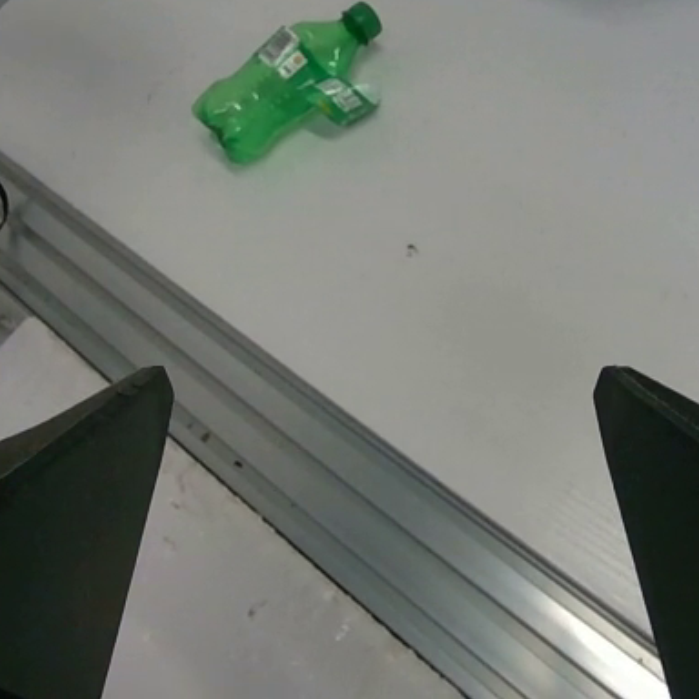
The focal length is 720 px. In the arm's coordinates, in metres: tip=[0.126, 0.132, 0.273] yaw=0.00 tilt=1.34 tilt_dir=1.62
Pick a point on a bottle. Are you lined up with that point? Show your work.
Bottle: at (297, 77)
Where the gripper would land if lowered vertically: (509, 549)
Offset right in the image ≈ -0.121 m
Offset up in the image ≈ 0.326 m
Image right, in the arm's axes = (cos(yaw), sin(yaw)) = (cos(0.00), sin(0.00)) = (1.000, 0.000)
Image up, in the arm's axes = (-sin(yaw), cos(yaw)) = (0.000, 1.000)
Move = offset right × image right + offset up × image up = -0.121 × (1.000, 0.000) + 0.326 × (0.000, 1.000) = (-0.121, 0.326) m
Goal = tip + move = (0.126, 0.132) + (-0.121, 0.326) = (0.005, 0.458) m
Distance to move = √((-0.121)² + 0.326²) = 0.348 m
Lined up (within 0.02 m)? 0.348 ≥ 0.02, so no
